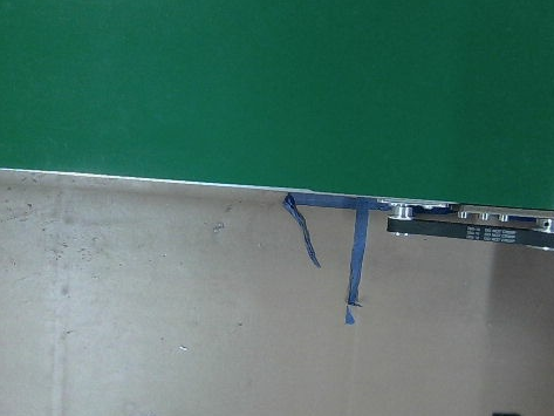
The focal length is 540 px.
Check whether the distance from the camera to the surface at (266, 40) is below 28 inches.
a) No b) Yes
b
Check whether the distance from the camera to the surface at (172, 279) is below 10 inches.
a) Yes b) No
b
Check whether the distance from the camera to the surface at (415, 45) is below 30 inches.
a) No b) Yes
b
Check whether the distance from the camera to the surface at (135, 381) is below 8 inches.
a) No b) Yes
a
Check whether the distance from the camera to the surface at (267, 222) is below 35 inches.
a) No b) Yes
b
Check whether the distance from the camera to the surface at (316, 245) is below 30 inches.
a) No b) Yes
b
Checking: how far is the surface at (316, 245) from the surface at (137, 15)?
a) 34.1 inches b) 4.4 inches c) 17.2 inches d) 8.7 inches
d
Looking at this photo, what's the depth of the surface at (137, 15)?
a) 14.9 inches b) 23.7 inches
a
